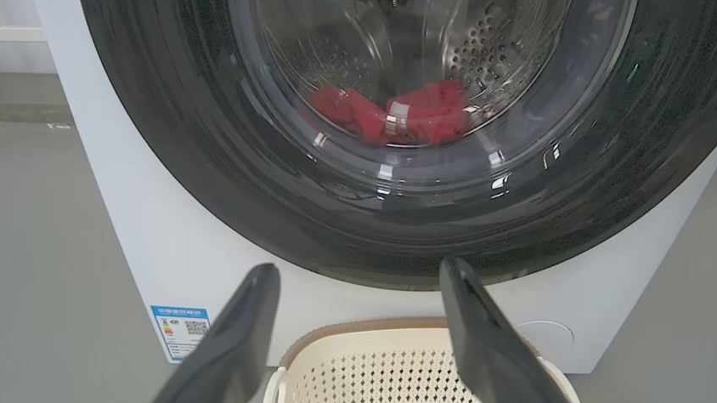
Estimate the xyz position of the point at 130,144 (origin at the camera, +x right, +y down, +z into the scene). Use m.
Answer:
(-0.193, -0.048, 0.353)

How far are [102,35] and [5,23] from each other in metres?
1.06

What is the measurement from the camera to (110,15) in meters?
0.26

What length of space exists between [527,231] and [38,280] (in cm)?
74.0

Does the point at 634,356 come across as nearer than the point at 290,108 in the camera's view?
No

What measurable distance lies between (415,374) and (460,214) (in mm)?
250

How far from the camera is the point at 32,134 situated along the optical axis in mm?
1073

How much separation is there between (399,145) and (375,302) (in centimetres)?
17.7

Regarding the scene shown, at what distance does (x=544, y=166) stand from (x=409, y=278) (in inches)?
6.07

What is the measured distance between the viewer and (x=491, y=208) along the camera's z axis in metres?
0.35

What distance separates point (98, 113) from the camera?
0.34m

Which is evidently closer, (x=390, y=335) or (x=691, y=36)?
(x=691, y=36)

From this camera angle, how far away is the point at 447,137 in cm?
41.0

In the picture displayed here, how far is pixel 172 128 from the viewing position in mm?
312

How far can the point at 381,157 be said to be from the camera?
0.41 meters

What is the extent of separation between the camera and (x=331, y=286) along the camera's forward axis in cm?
45.4

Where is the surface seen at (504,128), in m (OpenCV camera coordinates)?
(0.133, -0.067, 0.383)

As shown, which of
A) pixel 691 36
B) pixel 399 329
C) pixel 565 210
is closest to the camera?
pixel 691 36

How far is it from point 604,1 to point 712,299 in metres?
0.65

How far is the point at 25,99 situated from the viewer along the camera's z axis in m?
1.05

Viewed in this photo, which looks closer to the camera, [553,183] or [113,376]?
[553,183]

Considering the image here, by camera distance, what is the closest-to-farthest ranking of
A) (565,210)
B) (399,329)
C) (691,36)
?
(691,36), (565,210), (399,329)

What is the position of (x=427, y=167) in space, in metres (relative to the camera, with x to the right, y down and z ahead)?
(0.064, -0.032, 0.394)
